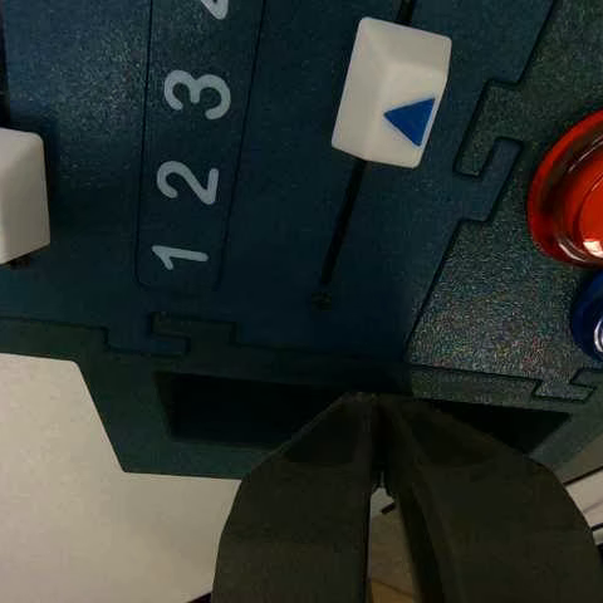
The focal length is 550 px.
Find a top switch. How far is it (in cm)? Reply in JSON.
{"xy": [398, 62], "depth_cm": 6.6}
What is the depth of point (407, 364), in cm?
11.2
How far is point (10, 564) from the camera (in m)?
0.304
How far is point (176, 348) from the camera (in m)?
0.103
